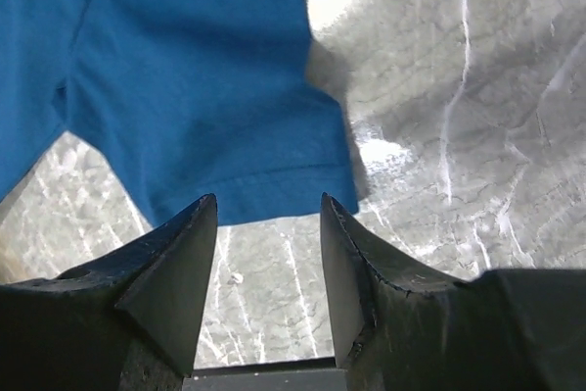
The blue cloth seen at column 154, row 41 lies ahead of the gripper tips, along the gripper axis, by 0.095 m.
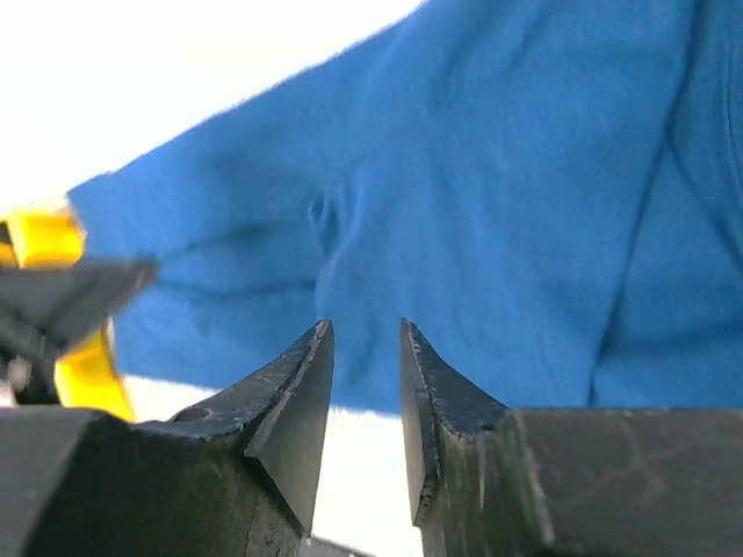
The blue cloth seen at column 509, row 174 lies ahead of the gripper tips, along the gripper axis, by 0.093 m.
